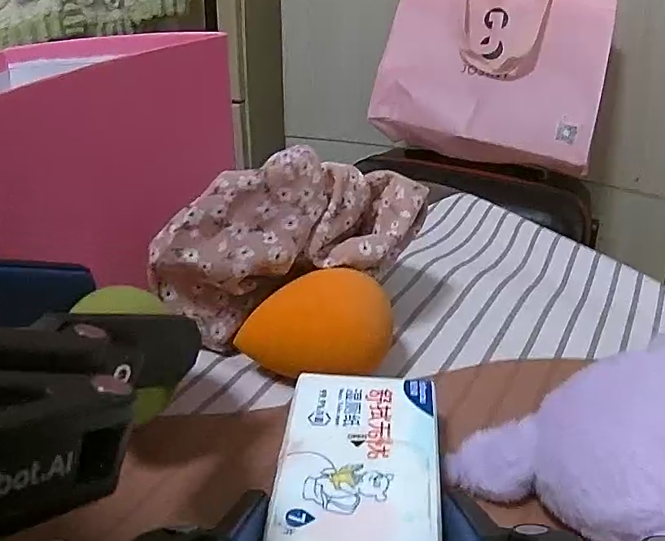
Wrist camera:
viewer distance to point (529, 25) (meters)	0.748
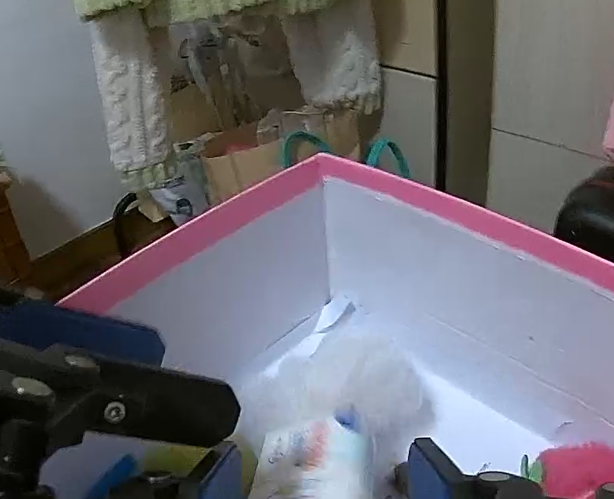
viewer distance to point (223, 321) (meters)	0.267
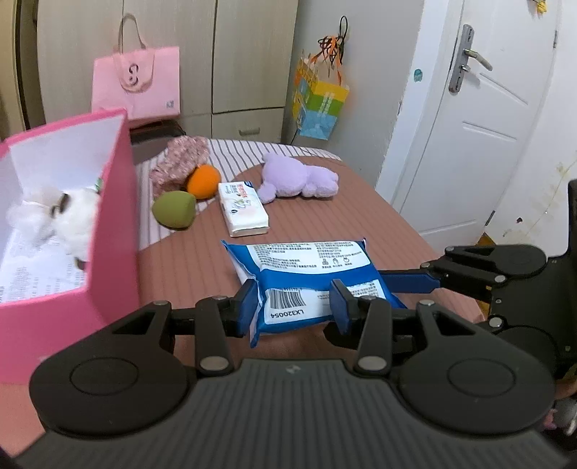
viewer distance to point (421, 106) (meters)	0.615
